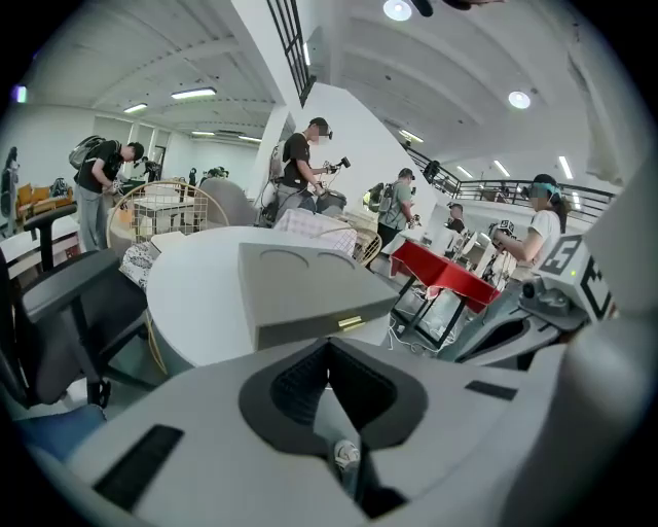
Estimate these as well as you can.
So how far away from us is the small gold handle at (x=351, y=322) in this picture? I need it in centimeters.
20 centimeters or so.
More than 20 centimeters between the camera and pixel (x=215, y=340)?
no
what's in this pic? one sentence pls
A fisheye view from a gripper shows a big white room with several people standing at work, a round white table with a grey box-like object on it, and assorted chairs and tables.
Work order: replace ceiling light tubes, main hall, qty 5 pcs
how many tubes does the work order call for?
5 pcs
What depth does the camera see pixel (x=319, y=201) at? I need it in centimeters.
285 centimeters.
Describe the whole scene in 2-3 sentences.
It's a bright indoor space with white walls, ceiling lights and a black-railed upper level. Several people, some wearing caps and backpacks, are standing around handling equipment among tables and chairs. The grey body and dark jaws of the gripper fill the foreground.
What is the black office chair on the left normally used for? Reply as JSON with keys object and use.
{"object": "black office chair", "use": "sitting on, usually while working at a desk"}
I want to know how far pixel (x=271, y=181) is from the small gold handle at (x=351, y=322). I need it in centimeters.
~162 centimeters
